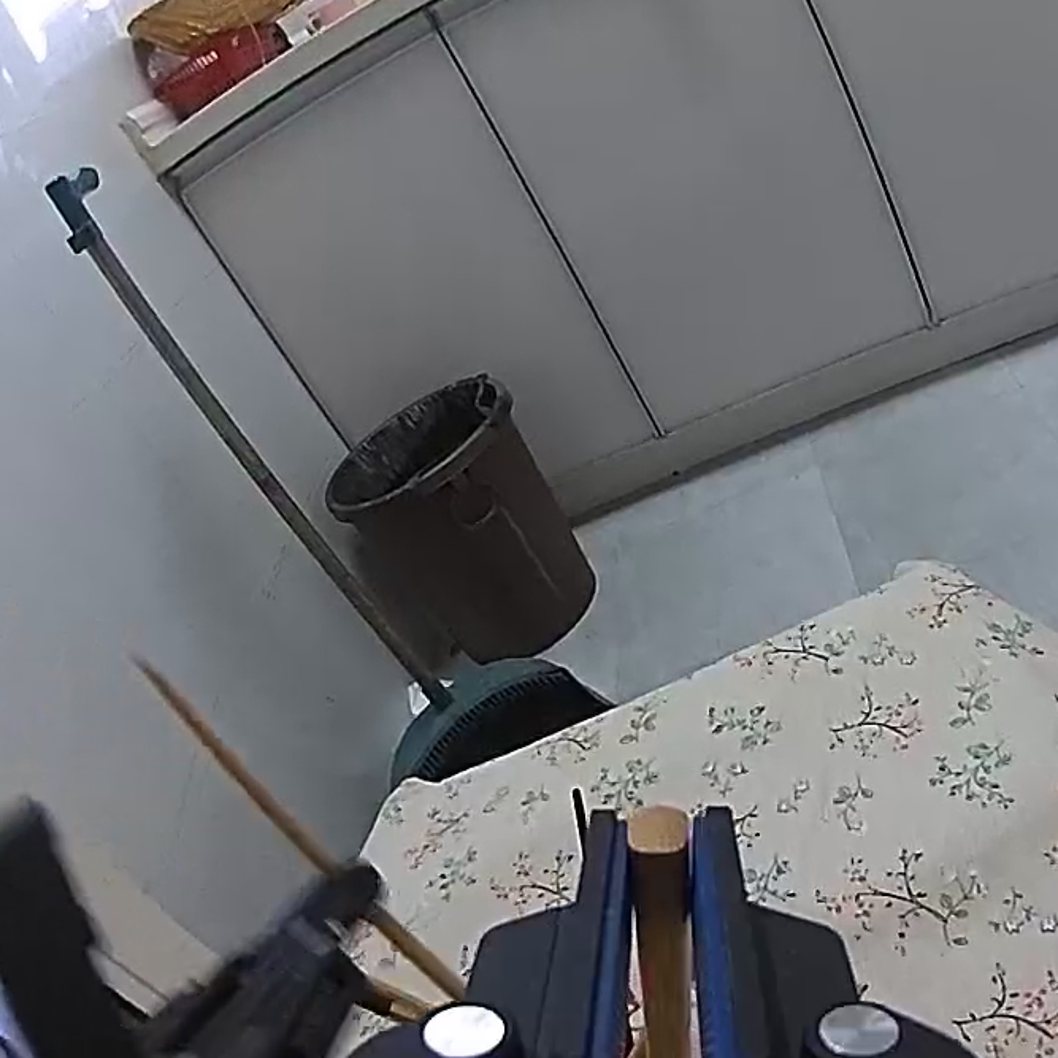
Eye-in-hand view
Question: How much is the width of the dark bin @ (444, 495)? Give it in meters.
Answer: 0.225

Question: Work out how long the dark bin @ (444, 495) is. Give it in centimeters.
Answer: 36.9

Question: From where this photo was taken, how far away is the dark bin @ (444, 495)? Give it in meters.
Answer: 1.076

